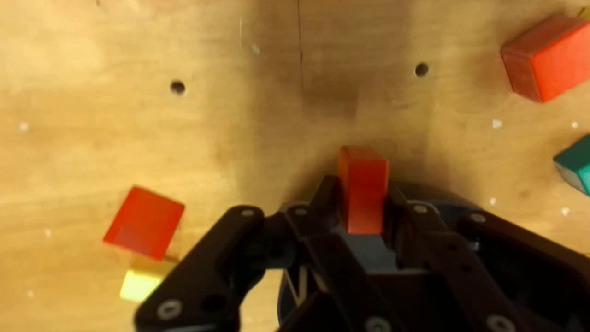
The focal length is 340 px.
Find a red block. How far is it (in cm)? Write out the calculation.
Location: (144, 225)
Edges: (132, 250), (155, 194)
Size in pixels = sqrt((155 - 132)^2 + (250 - 194)^2) = 61 px
Real size ≈ 4.2 cm
Depth = focal length * real size / size in pixels = 340 * 4.2 / 61 = 23.4 cm
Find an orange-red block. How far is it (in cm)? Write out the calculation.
Location: (545, 56)
Edges: (535, 27), (569, 88)
Size in pixels = sqrt((569 - 535)^2 + (88 - 27)^2) = 70 px
Real size ≈ 4.3 cm
Depth = focal length * real size / size in pixels = 340 * 4.3 / 70 = 20.9 cm
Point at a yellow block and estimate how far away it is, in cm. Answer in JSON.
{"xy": [148, 271], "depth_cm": 25.7}
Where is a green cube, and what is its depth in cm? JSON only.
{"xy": [572, 160], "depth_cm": 25.6}
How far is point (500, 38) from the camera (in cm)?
21.9
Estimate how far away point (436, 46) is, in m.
0.22
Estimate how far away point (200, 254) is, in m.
0.10
